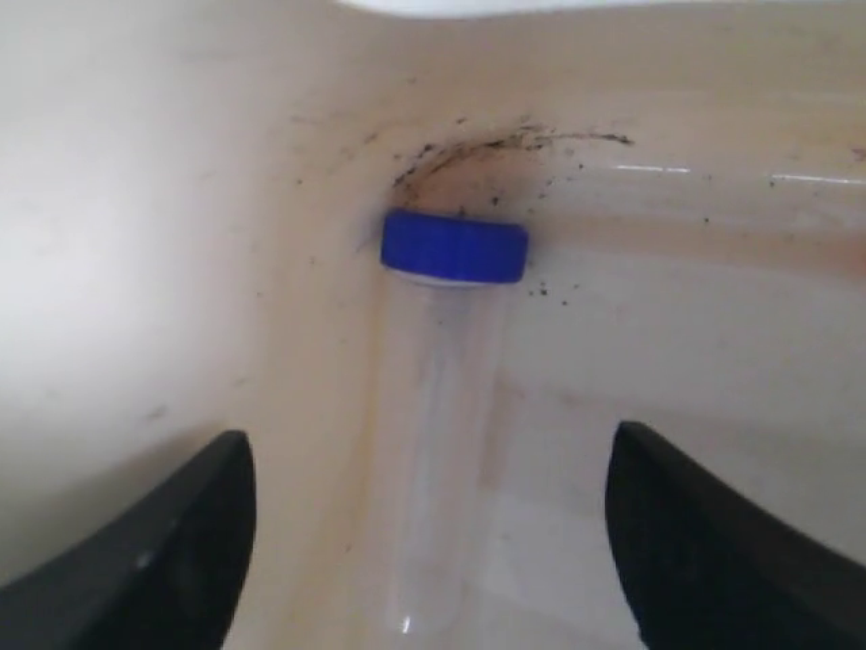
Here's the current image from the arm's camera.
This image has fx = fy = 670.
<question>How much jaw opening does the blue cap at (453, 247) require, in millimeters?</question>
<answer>My estimate is 13 mm.</answer>
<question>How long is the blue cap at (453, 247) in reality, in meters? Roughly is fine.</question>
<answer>My estimate is 0.03 m.</answer>
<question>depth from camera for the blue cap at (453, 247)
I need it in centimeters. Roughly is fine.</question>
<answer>Roughly 14 cm.</answer>
